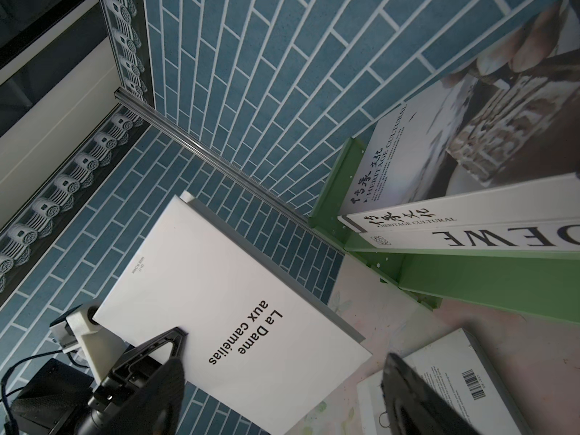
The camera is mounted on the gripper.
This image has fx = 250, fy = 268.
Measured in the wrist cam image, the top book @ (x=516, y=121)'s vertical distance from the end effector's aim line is 2.8 in up.
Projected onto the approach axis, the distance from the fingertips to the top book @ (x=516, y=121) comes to 5.3 in.
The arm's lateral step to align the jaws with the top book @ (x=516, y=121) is 7.0 in right.
